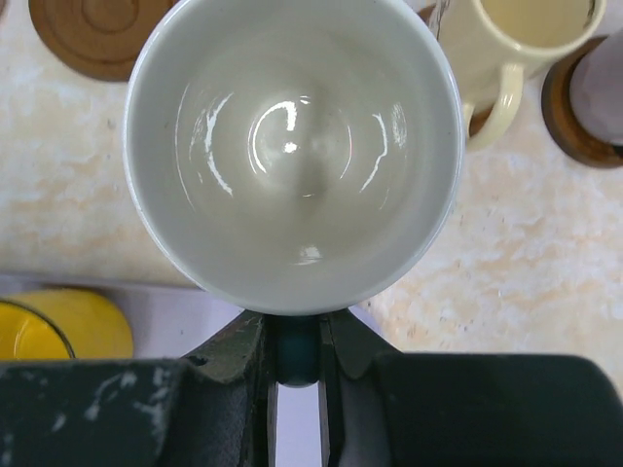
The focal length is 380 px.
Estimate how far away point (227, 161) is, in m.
0.124
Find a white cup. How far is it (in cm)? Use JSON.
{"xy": [293, 130], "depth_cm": 13.3}
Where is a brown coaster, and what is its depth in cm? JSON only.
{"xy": [98, 36], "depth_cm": 27.5}
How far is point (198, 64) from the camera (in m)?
0.102
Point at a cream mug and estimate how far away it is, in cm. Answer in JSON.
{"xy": [498, 43], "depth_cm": 20.3}
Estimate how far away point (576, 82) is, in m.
0.294
